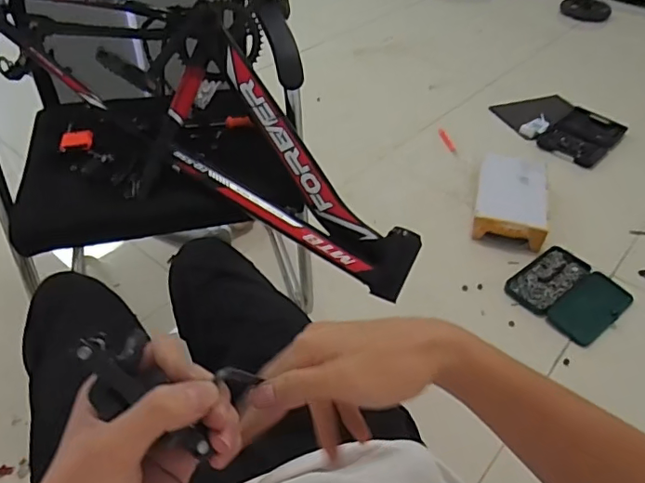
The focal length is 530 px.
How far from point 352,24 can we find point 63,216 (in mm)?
1969

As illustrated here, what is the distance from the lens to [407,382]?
1.036 ft

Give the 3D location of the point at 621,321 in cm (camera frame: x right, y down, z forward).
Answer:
(75.6, 20.4, 134.6)

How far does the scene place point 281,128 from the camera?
0.882m

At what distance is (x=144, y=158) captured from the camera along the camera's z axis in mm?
904

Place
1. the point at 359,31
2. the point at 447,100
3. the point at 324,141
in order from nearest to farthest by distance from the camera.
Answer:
the point at 324,141 < the point at 447,100 < the point at 359,31

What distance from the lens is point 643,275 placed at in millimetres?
1406

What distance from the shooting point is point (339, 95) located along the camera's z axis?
2069mm

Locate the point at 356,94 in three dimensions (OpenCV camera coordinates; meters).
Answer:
(0.133, -0.576, 2.080)

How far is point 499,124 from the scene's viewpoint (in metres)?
1.902

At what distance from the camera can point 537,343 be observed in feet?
4.187

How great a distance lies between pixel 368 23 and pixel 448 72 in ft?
1.757

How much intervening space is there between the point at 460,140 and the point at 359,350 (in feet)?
5.507

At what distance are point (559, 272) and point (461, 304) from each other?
0.274 metres

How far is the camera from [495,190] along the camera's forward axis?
61.84 inches

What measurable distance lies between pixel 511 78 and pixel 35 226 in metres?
1.871

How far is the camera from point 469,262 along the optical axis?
1.381m

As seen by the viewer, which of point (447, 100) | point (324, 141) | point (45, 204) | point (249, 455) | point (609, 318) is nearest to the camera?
point (249, 455)

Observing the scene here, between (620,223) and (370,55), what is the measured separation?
4.195 feet

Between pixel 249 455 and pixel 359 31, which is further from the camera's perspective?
pixel 359 31

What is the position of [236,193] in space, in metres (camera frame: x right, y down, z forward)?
(-0.143, -0.079, 0.882)

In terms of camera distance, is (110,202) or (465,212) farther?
(465,212)

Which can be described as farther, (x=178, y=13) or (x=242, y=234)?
(x=242, y=234)
